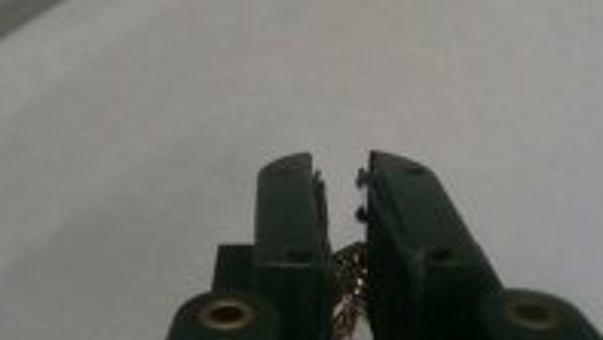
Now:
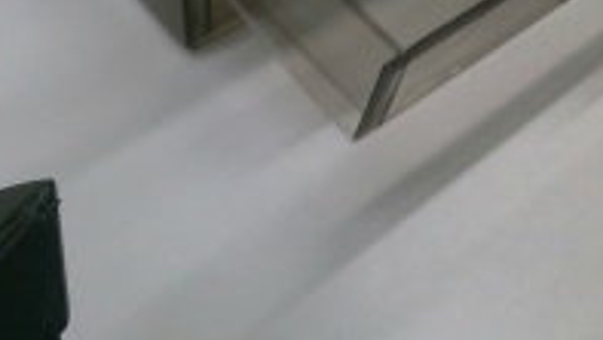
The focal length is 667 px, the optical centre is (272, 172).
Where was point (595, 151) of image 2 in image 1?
[135, 36]
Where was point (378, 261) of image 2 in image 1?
out of view
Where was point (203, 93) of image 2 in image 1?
out of view
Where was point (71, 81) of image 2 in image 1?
out of view
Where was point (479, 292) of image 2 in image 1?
out of view
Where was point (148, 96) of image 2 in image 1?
out of view
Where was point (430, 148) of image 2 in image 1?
out of view
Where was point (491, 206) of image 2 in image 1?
out of view
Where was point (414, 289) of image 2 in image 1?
out of view
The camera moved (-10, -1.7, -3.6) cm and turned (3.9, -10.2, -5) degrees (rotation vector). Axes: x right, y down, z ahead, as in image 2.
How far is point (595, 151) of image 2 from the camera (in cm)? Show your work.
Match in image 1: (135, 36)
Lens distortion: small
Corrected for the turn = (135, 36) rotated by (-3.9, 10.2, 5) degrees = (266, 79)
Disparity in x = 266 − 595 = -329 px
Pixels from centre = 266 − 272 = -6 px
Depth = (focal length × move right − pixels from centre × move ahead) / disparity = (667 × (-10) − (-6) × (-3.6)) / (-329) = (-6670 − 21.6) / (-329) = -6691.6 / (-329) = 20.3 cm
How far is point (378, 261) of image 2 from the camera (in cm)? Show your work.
Match in image 1: out of view, so can't triangulate
Depth by eye ≈ 18.0 cm
